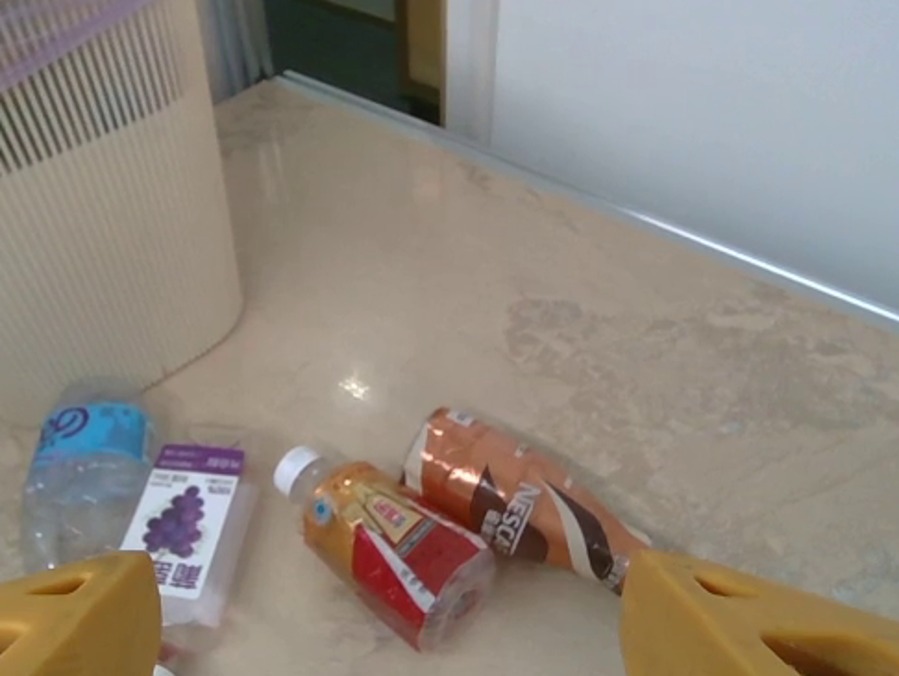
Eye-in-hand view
Query: If the gripper were directly over the brown coffee bottle at (x=529, y=502) but should be over the red-labelled bottle at (x=391, y=552), which way should it shift to correct the error, left or right?
a: left b: right
Result: a
Query: Tap the red-labelled bottle at (x=391, y=552) on its left side, camera view. Does the red-labelled bottle at (x=391, y=552) end up farther or closer, relative to the brown coffee bottle at (x=529, y=502)?
a: closer b: farther
Result: a
